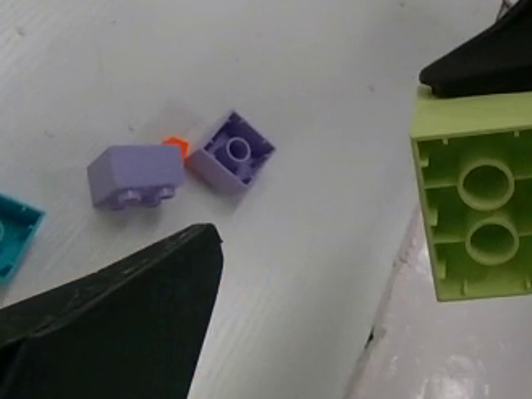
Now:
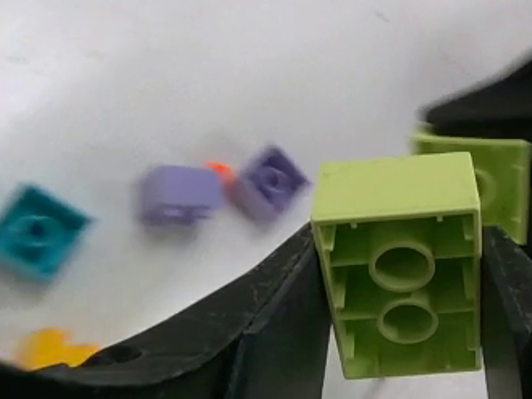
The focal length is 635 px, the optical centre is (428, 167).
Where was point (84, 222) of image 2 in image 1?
[34, 216]
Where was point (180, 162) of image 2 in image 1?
[132, 141]
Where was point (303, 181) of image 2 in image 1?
[270, 149]
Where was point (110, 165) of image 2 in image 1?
[55, 152]
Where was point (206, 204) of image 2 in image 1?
[170, 183]
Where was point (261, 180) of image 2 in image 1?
[225, 151]
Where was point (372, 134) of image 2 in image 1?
[335, 92]
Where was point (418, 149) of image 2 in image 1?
moved
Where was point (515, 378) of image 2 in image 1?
on the gripper
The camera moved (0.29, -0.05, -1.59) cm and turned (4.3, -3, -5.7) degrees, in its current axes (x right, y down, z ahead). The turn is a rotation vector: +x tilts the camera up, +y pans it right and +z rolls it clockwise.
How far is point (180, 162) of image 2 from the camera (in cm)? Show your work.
Same point in image 1: (132, 141)
Lens distortion: small
Without the rotation = (132, 141) rotated by (-4.3, 3, 5.7) degrees = (174, 162)
Shift in x = 174 - 180 = -6 px, too small to triangulate
Depth: about 33.5 cm
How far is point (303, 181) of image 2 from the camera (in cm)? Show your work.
Same point in image 1: (270, 149)
Lens distortion: small
Without the rotation = (270, 149) rotated by (-4.3, 3, 5.7) degrees = (305, 183)
Shift in x = 305 - 303 = 2 px, too small to triangulate
Depth: about 36.1 cm
